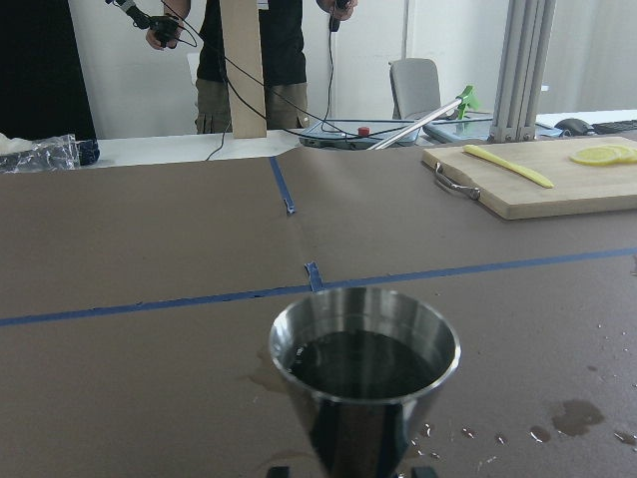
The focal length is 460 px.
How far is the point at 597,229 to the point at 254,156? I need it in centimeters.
~82.2cm

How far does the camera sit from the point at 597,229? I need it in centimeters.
~45.5cm

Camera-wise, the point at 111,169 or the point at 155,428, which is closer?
the point at 155,428

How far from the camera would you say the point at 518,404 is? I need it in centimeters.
~25.2cm

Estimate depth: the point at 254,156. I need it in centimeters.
~112.8cm

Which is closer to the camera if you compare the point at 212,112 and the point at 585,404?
the point at 585,404

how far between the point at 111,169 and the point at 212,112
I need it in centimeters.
~99.0cm

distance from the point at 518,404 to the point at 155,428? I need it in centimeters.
~19.5cm

